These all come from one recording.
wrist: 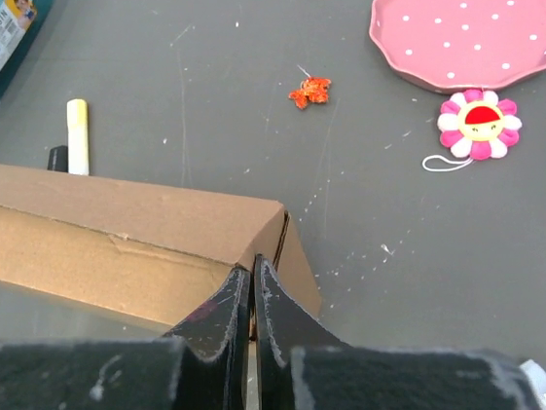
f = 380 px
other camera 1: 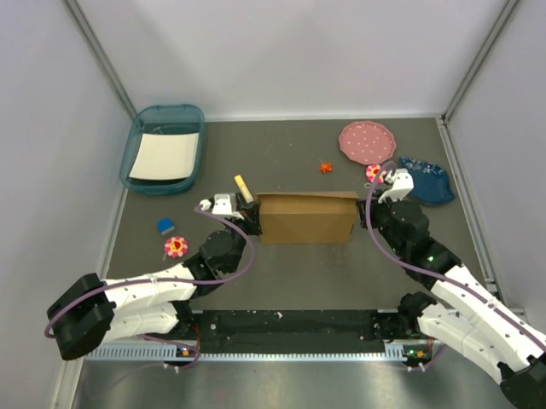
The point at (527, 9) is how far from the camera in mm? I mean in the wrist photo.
403 mm
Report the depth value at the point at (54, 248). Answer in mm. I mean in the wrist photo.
195 mm
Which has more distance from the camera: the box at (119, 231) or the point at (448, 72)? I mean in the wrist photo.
the point at (448, 72)
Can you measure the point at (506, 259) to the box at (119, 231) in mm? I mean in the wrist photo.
302 mm
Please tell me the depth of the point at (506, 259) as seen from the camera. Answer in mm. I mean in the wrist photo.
316 mm
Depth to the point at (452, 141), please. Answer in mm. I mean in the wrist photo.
357 mm
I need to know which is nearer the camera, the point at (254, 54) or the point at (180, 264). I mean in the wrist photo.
the point at (180, 264)
